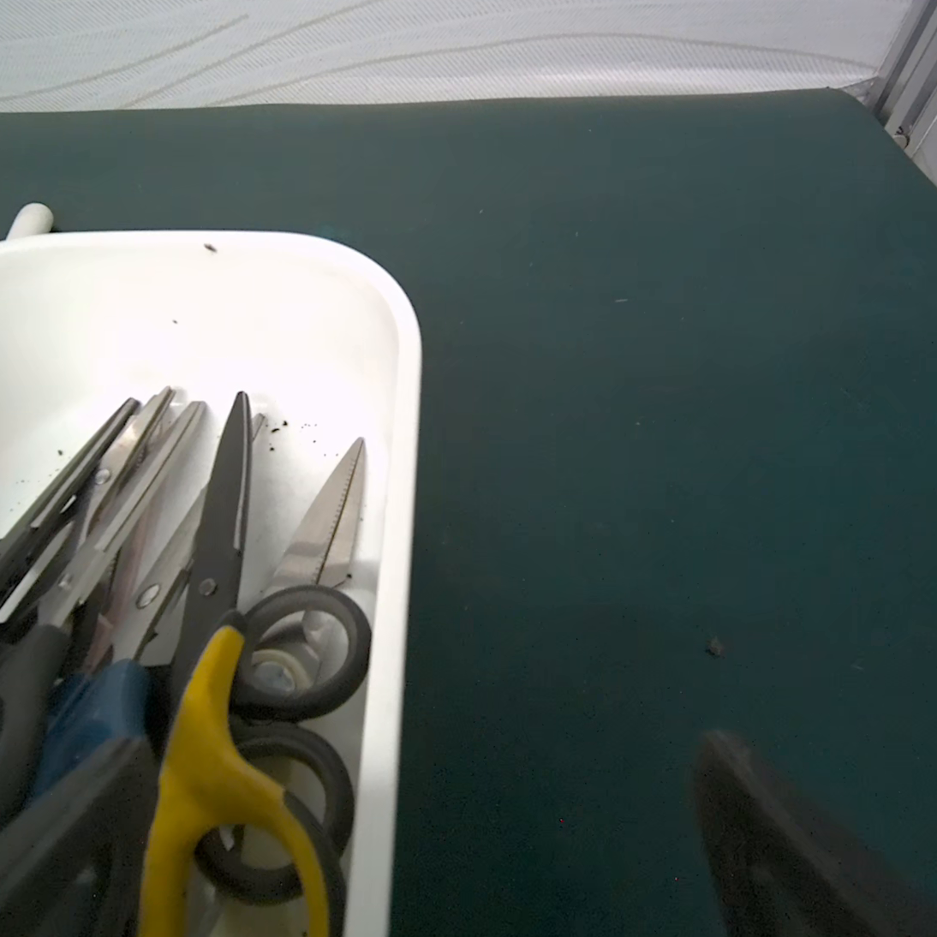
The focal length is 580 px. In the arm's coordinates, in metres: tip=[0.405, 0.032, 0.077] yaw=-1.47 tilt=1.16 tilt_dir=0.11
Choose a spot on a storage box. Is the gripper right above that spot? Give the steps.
Storage box: pixel (405, 410)
Spot straight below the gripper: (426, 849)
Error right in the image: about -0.004 m
Error up in the image: about 0.075 m
Image right, in the arm's axes = (cos(yaw), sin(yaw)) = (cos(-1.47), sin(-1.47)) = (0.101, -0.995)
Image up, in the arm's axes = (-sin(yaw), cos(yaw)) = (0.995, 0.101)
Move = error right * image right + error up * image up = -0.004 * (0.101, -0.995) + 0.075 * (0.995, 0.101) = (0.074, 0.012) m
Target = tip + move = (0.405, 0.032) + (0.074, 0.012) = (0.479, 0.044) m
Length of the move = sqrt(0.074^2 + 0.012^2) = 0.075 m
Lined up (within 0.02 m)? 0.075 >= 0.02, so no
